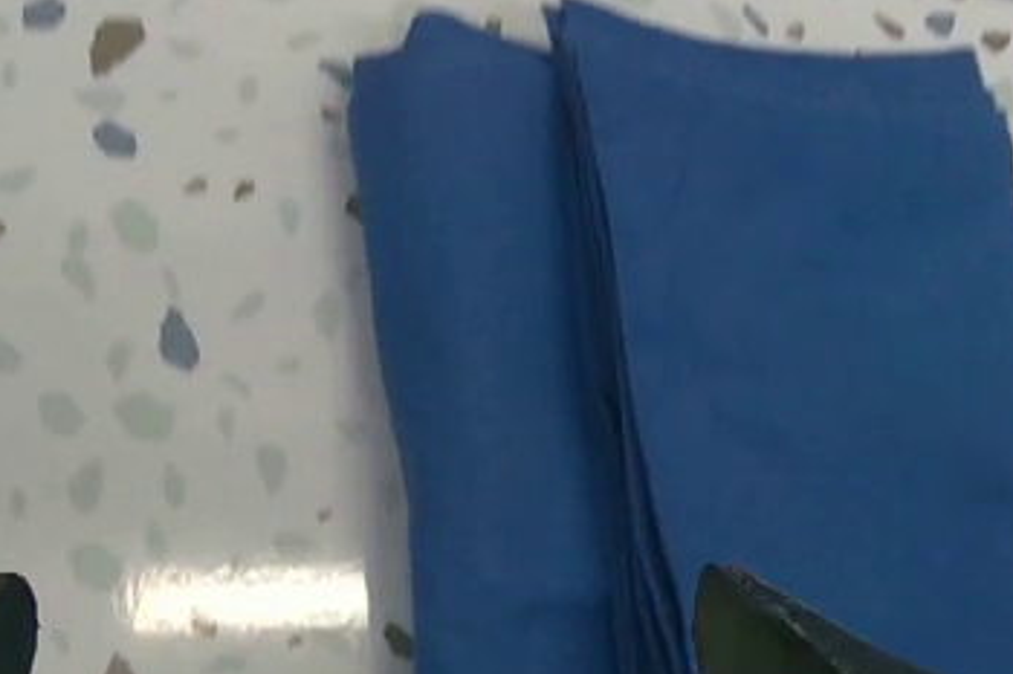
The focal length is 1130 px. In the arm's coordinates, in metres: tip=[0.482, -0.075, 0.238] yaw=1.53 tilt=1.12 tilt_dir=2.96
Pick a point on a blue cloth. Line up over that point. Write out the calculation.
Blue cloth: pixel (727, 475)
Going straight down, the gripper lands at: (186, 644)
Error right in the image ≈ 0.161 m
Error up in the image ≈ 0.053 m
Image right, in the arm's axes = (cos(yaw), sin(yaw)) = (cos(1.53), sin(1.53)) = (0.041, 0.999)
Image up, in the arm's axes = (-sin(yaw), cos(yaw)) = (-0.999, 0.041)
Move = error right × image right + error up × image up = 0.161 × (0.041, 0.999) + 0.053 × (-0.999, 0.041) = (-0.046, 0.163) m
New position = tip + move = (0.482, -0.075) + (-0.046, 0.163) = (0.436, 0.088) m
Distance to move = √((-0.046)² + 0.163²) = 0.169 m
Lined up before the move (within 0.02 m)? 0.169 ≥ 0.02, so no
